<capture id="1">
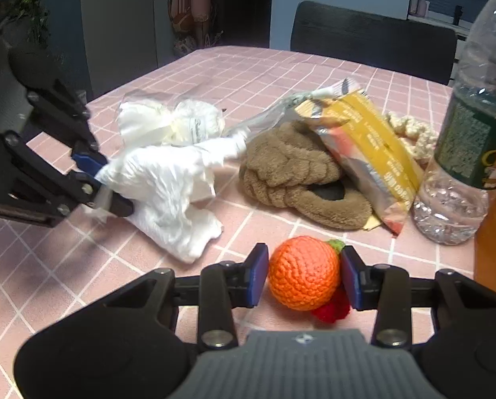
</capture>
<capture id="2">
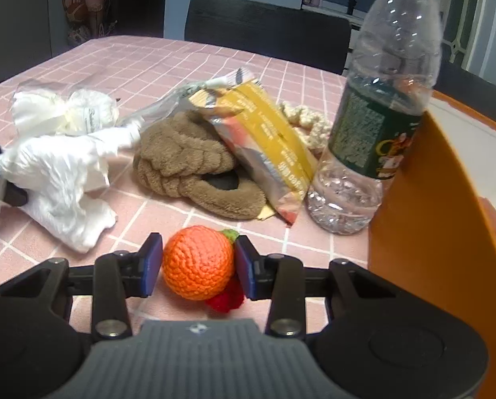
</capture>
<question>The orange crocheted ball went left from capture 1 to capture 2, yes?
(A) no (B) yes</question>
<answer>B</answer>
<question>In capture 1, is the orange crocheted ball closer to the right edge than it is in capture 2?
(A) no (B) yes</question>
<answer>B</answer>
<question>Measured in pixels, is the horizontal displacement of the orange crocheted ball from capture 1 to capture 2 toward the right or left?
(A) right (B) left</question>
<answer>B</answer>
